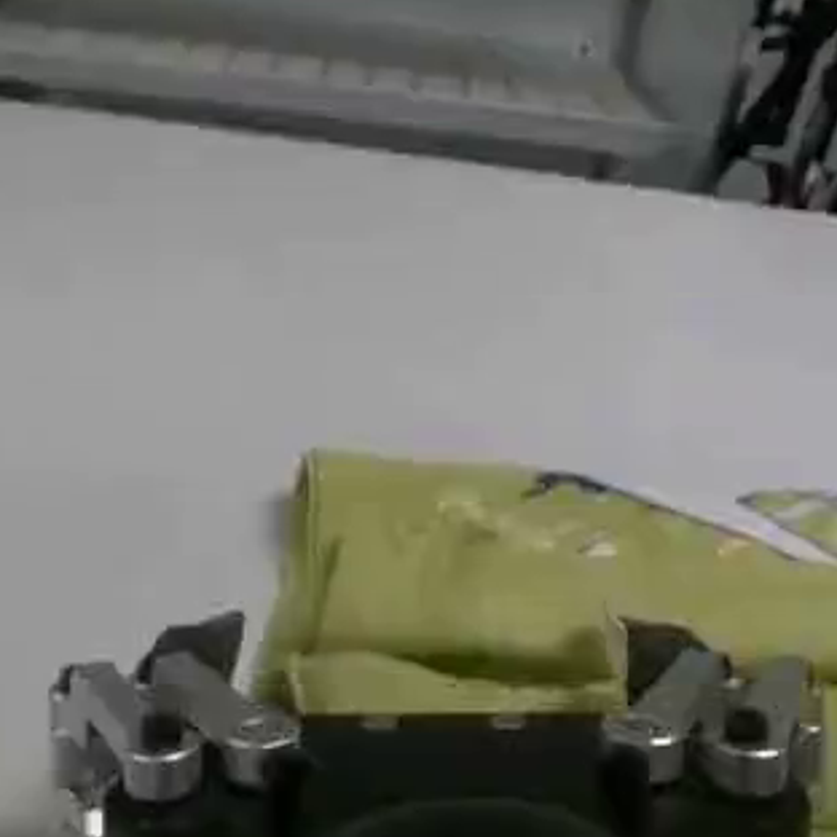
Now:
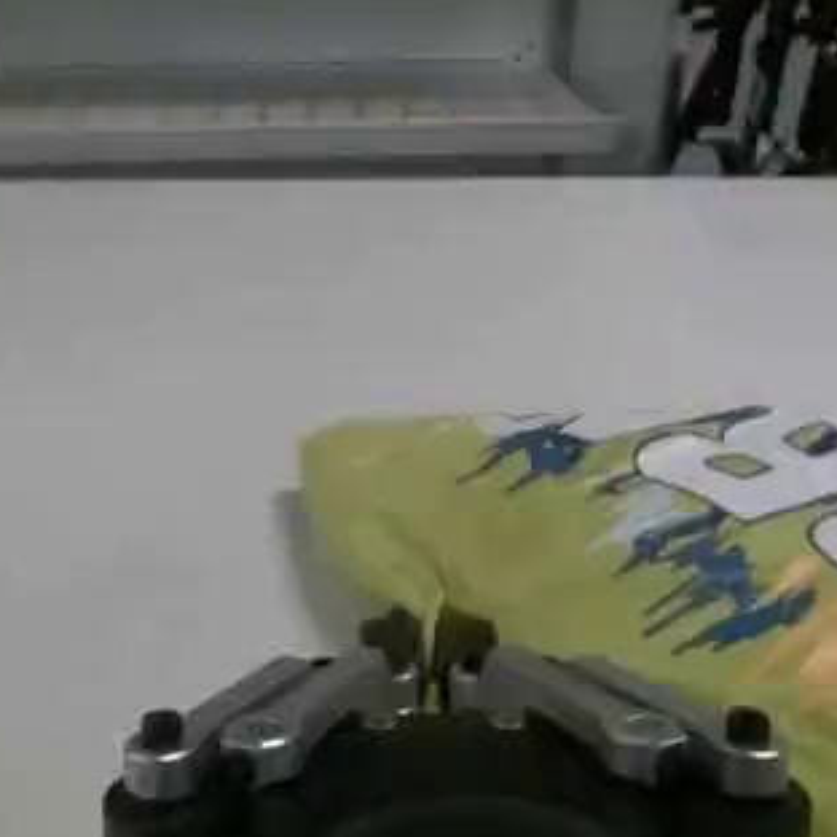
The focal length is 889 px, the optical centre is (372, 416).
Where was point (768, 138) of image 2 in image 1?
[820, 165]
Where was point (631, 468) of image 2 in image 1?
moved
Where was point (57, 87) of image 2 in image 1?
[124, 15]
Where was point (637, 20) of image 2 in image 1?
[707, 28]
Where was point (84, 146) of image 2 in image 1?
[144, 79]
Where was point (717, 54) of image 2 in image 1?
[783, 75]
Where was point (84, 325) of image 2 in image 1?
[134, 262]
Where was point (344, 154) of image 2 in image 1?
[398, 123]
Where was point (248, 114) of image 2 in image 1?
[309, 69]
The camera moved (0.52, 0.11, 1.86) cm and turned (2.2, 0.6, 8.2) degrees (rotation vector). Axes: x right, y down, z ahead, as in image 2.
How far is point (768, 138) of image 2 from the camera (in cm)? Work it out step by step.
Match in image 1: (820, 165)
Lens distortion: small
Without the rotation = (820, 165) rotated by (-2.2, -0.6, -8.2) degrees = (766, 143)
Parallax in y = 143 - 138 = 5 px, too small to triangulate
Depth by eye ≈ 111.5 cm
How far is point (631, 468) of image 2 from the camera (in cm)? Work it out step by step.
Match in image 1: it moved, so can't triangulate
Depth by eye ≈ 29.1 cm
